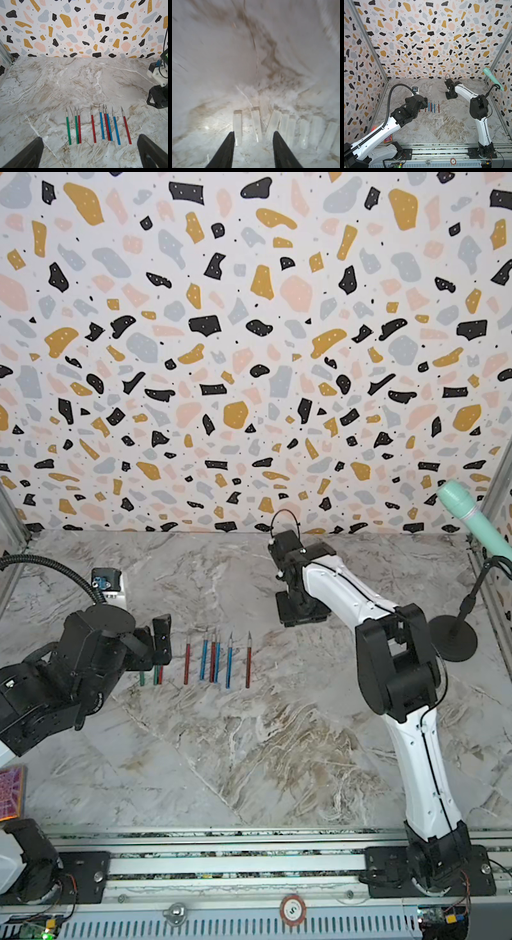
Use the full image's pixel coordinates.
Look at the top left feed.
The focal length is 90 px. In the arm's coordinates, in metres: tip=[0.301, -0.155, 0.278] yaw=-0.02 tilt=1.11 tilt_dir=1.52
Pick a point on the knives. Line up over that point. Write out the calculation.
Knives: pixel (93, 127)
Going straight down, the gripper lands at: (84, 156)
Offset right in the picture ≈ 0.033 m
Offset up in the picture ≈ 0.083 m
Picture right, in the arm's axes = (cos(yaw), sin(yaw)) = (cos(-0.02), sin(-0.02)) = (1.000, -0.020)
Picture up, in the arm's axes = (-sin(yaw), cos(yaw)) = (0.020, 1.000)
Move = offset right × picture right + offset up × picture up = 0.033 × (1.000, -0.020) + 0.083 × (0.020, 1.000) = (0.035, 0.082) m
Goal = tip + move = (0.301, -0.155) + (0.035, 0.082) = (0.336, -0.073) m
Length of the move = √(0.035² + 0.082²) = 0.089 m
Lined up before the move (within 0.02 m)? 0.089 ≥ 0.02, so no
